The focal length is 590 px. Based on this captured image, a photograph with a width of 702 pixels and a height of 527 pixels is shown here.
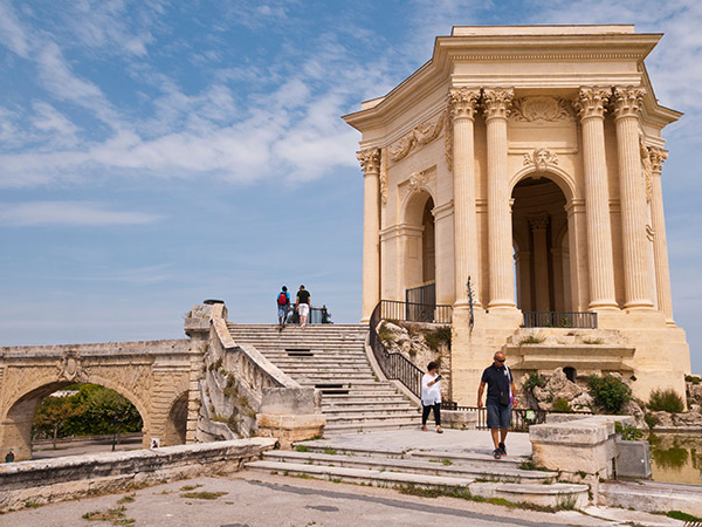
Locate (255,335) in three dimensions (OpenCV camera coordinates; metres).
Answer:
(-3.06, 2.31, 19.13)

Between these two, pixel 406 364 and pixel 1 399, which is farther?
pixel 1 399

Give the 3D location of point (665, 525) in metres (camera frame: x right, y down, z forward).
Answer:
(3.17, 2.64, 5.94)

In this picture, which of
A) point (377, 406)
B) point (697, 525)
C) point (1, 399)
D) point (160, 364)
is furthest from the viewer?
point (1, 399)

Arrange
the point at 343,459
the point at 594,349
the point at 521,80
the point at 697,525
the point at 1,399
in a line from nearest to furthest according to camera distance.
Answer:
1. the point at 697,525
2. the point at 343,459
3. the point at 594,349
4. the point at 521,80
5. the point at 1,399

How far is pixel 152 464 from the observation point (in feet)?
25.6

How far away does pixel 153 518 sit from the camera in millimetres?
6028

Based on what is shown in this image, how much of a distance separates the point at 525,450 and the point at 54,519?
6227 millimetres

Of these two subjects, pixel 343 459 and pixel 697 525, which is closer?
pixel 697 525

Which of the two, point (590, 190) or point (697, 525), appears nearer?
point (697, 525)

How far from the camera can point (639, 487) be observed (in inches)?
279

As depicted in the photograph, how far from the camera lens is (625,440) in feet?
27.1

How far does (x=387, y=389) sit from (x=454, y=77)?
11824 mm

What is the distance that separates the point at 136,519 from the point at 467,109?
18.2 meters

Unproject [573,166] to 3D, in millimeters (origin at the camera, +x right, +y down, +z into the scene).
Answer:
(8113, -3512, 21499)

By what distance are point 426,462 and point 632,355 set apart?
12.4 m

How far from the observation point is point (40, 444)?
47.1 meters

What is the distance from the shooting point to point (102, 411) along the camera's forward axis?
5207 cm

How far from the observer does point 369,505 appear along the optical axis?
667 centimetres

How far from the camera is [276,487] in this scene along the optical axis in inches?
303

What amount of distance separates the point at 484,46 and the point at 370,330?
10920 millimetres

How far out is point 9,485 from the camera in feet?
21.0

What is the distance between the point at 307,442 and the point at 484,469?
138 inches
